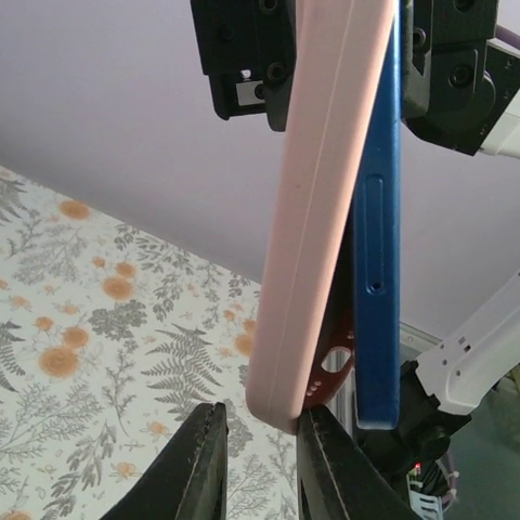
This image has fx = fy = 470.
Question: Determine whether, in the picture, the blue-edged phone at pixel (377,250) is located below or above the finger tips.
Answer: The blue-edged phone at pixel (377,250) appears above the finger tips in the picture.

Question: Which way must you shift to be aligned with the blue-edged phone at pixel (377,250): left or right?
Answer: Right.

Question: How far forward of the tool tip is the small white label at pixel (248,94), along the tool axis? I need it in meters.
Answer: 0.121 meters in the pointing direction.

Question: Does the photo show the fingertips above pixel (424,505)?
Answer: Yes.

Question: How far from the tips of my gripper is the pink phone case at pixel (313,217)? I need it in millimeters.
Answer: Approximately 47 millimeters.

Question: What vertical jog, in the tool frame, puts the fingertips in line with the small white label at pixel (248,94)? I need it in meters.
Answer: Go 0.052 meters up.

